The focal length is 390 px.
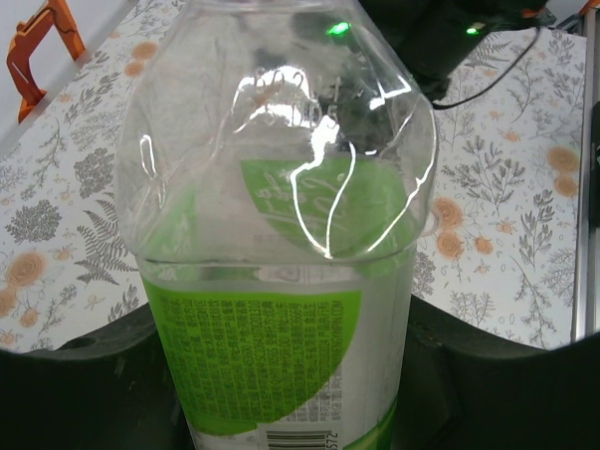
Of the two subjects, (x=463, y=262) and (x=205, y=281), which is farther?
(x=463, y=262)

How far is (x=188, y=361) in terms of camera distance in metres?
0.076

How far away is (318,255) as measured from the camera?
2.69 inches

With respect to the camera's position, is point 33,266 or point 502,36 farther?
point 502,36

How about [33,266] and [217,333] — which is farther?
[33,266]

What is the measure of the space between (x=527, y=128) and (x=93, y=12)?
679 mm

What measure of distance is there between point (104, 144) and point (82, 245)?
0.476ft

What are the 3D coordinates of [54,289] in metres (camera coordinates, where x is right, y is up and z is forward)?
(-0.269, -0.070, 0.417)

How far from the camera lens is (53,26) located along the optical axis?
0.553 metres

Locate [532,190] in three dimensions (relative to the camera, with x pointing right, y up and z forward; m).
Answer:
(0.285, 0.042, 0.481)

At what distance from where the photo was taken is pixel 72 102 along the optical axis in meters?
0.538

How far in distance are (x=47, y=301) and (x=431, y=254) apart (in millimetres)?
425

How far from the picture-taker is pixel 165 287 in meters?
0.070

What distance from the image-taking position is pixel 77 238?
0.444 m

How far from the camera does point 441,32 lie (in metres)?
0.235

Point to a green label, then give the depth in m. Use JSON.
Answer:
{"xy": [275, 360], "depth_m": 0.073}

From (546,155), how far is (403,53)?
0.353 m

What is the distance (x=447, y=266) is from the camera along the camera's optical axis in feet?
1.428
